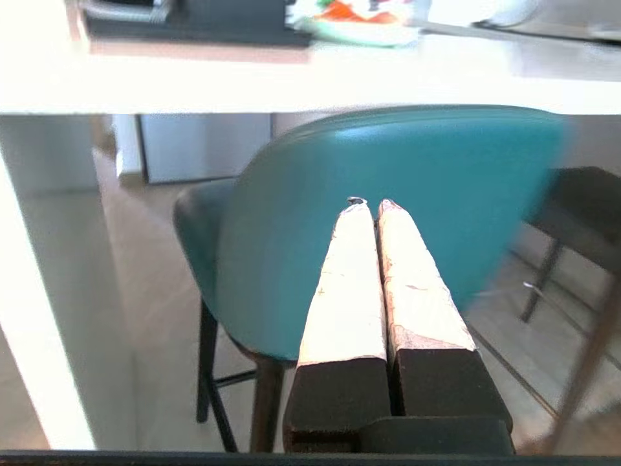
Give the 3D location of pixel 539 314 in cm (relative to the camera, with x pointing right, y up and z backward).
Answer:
(82.8, -29.6, -145.2)

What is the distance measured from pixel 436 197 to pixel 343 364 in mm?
332

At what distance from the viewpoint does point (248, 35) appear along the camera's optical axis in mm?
456

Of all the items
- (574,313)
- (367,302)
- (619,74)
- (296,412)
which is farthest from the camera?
(574,313)

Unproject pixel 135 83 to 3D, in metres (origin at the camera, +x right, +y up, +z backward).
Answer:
(-0.129, 0.111, -0.321)

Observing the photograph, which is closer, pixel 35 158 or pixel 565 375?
pixel 35 158

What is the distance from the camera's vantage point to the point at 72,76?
12.09 inches

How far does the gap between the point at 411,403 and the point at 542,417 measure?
1.27m

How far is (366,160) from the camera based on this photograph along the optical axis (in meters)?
0.33

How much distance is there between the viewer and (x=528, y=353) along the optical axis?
1.28 m

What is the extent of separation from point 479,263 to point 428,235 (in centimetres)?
12.8

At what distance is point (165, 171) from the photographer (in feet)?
6.91

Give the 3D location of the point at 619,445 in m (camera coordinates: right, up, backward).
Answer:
(0.793, -0.546, -1.007)

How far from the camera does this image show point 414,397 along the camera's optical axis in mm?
69

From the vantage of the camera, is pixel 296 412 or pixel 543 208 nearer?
pixel 296 412

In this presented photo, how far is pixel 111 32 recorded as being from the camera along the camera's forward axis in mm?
401

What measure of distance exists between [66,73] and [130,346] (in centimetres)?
100.3

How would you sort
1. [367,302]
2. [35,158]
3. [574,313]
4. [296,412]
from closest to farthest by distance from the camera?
[296,412], [367,302], [35,158], [574,313]

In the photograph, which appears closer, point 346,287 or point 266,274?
point 346,287

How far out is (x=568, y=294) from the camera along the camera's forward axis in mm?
1542

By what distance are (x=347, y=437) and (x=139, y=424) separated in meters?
1.11

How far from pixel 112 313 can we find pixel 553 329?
1.36 metres

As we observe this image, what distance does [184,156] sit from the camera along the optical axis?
2.10 metres
